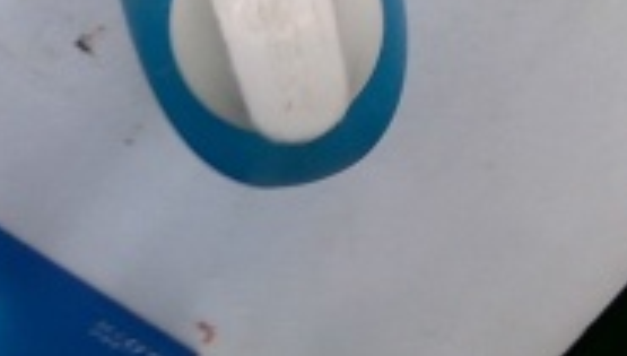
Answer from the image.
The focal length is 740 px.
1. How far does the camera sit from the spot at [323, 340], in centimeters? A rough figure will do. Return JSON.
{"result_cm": 34}
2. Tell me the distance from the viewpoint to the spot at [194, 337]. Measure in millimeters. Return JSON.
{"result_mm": 329}
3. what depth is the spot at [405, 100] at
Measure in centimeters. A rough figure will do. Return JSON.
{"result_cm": 31}
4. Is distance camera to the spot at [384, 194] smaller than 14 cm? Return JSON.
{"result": false}
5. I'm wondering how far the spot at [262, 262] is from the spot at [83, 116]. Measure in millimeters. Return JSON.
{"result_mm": 99}
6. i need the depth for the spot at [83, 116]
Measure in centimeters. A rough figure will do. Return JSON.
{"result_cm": 30}
